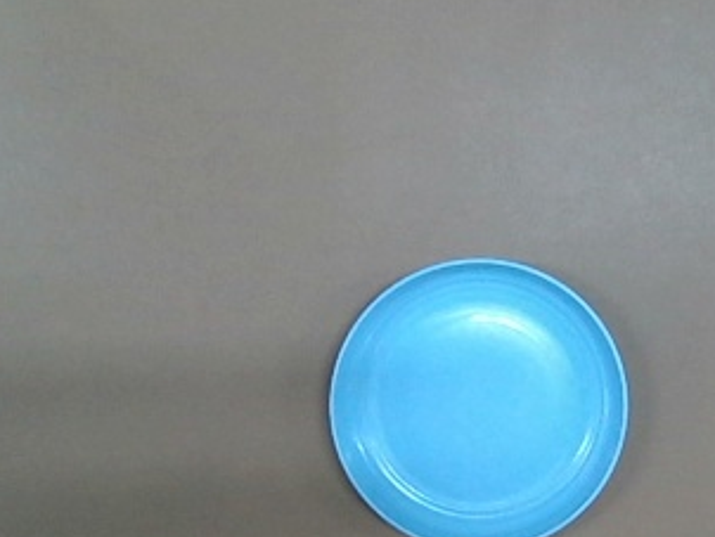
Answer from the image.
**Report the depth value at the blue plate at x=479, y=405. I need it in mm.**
615

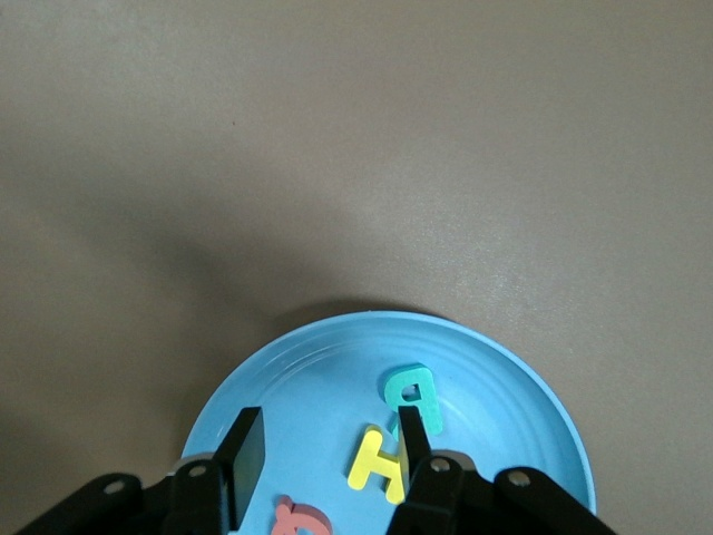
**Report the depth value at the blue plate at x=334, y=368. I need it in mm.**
212

